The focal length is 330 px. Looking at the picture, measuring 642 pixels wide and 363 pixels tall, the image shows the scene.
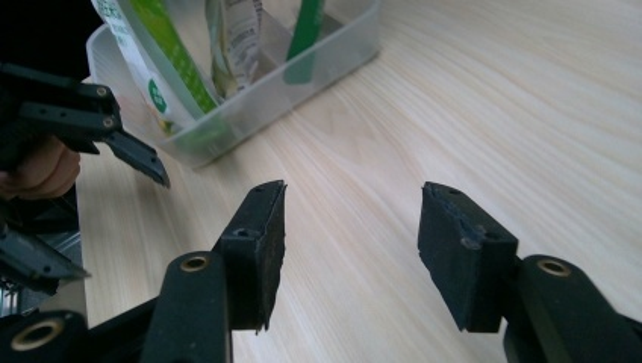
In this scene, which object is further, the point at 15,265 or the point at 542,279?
the point at 15,265

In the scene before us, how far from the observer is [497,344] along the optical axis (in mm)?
168

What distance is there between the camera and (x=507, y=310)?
0.07 metres

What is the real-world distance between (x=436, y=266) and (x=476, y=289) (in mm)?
17

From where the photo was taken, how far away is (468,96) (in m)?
0.26

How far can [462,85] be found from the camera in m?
0.27

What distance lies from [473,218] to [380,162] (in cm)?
17.2

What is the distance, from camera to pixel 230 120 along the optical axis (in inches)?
10.57

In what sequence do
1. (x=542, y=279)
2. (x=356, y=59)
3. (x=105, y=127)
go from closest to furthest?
(x=542, y=279), (x=105, y=127), (x=356, y=59)

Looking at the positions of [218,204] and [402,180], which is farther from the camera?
[218,204]

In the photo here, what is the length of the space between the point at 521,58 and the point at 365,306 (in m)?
0.23

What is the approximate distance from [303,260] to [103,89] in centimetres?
16.7

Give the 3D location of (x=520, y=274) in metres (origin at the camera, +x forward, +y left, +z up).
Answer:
(0.067, -0.041, -0.019)

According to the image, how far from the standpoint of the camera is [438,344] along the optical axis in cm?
17.5

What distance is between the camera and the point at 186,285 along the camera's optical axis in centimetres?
6.1

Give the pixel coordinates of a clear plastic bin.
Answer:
[250,97]

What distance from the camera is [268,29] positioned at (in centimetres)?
37.1

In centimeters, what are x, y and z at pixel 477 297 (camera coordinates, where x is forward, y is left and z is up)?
(7.2, -3.5, -2.6)
